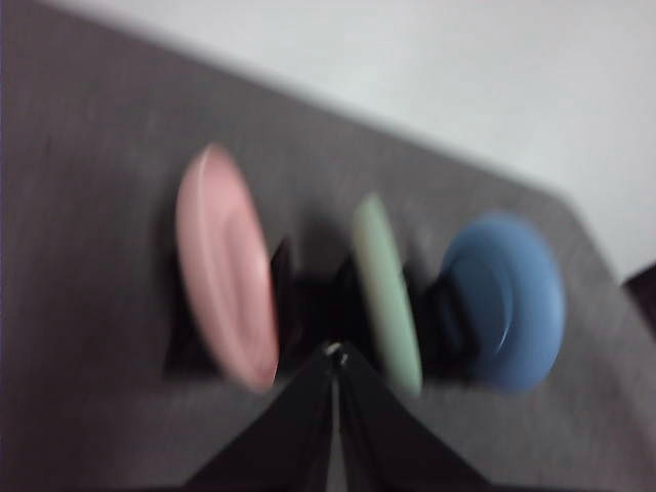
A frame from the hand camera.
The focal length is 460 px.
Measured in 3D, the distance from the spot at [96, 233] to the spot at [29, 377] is 5.6 inches.
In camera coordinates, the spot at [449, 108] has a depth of 33.5 inches.
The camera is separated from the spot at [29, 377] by 13.3 inches.
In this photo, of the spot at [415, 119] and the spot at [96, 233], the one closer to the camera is the spot at [96, 233].
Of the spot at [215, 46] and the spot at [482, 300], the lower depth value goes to the spot at [482, 300].
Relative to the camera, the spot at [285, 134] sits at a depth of 26.8 inches.
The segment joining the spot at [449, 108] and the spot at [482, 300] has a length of 18.5 inches.
